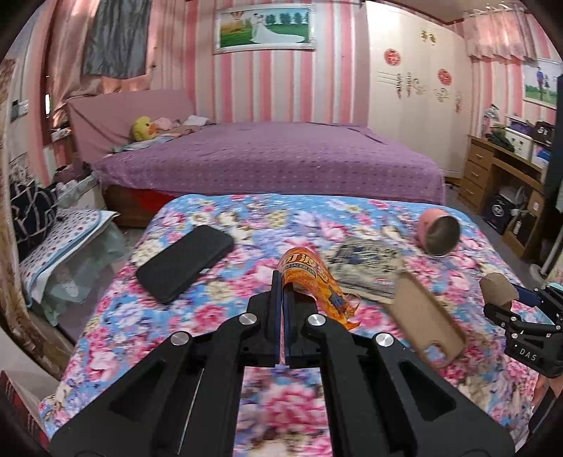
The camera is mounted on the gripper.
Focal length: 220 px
**Say how far the floral bedspread at pixel column 141, row 316 is from the tan phone case at pixel column 426, row 320. I need it in millimeters. Answer in JSON.**
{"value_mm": 341}

**Depth-wise, which is further back, the black phone at pixel column 187, row 262 or the orange snack wrapper at pixel column 310, row 278? Answer in JSON.**
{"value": "black phone"}

**Compute the depth of the tan phone case at pixel column 426, row 320 in camera coordinates. I need it in millimeters. Answer in JSON.**
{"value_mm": 200}

**How far back from the lens is the purple bed at pixel column 267, row 158, in millimeters? Answer in JSON.**
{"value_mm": 943}

**Estimate the camera's range to the patterned flat packet at pixel column 366, row 267. I need it in millimeters. Answer in JSON.**
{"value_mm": 271}

**Can you tell how far the tipped pink cup at pixel column 440, row 230 is from the camera, in millimeters? Answer in JSON.**
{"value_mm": 309}

